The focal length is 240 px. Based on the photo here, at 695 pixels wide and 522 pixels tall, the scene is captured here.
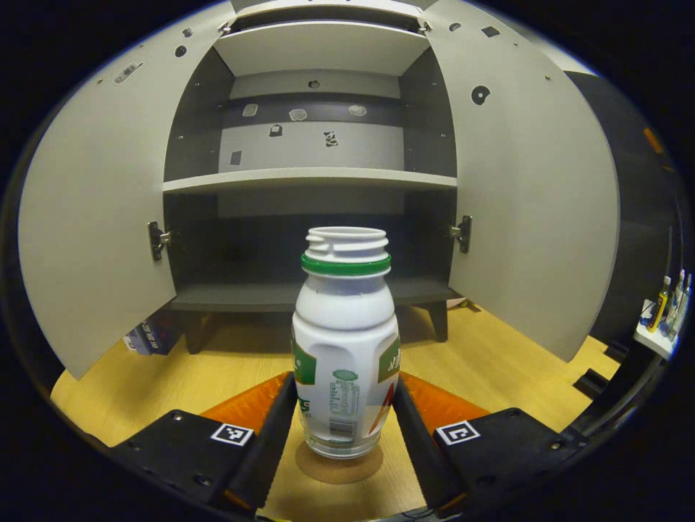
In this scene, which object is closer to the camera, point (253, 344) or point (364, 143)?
point (253, 344)

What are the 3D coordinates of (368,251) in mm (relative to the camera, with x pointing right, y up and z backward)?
(8, 4, -90)

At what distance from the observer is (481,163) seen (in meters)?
0.257

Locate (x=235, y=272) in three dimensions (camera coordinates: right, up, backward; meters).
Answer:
(-0.231, -0.026, -0.438)

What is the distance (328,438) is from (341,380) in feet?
0.240

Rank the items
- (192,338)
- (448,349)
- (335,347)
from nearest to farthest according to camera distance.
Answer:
(335,347) → (192,338) → (448,349)

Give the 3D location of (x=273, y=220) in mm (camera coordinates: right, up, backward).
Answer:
(-182, 114, -540)

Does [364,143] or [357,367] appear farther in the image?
[364,143]

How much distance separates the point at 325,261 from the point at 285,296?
0.297 meters

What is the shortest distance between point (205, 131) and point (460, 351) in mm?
752

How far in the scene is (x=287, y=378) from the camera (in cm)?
12.4

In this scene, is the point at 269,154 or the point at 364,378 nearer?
the point at 364,378

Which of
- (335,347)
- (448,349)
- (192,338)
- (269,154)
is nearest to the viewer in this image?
(335,347)

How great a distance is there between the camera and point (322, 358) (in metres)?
0.088

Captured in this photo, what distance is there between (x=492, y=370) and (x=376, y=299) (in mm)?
396

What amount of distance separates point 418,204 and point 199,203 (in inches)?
18.43

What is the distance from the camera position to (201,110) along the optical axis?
0.312 m

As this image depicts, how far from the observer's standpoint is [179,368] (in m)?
0.290

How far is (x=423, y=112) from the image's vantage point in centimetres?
40.0

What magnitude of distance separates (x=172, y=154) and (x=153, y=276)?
22.2cm

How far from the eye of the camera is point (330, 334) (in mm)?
88

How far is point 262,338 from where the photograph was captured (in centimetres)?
41.9

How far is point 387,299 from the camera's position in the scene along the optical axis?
9.9 centimetres
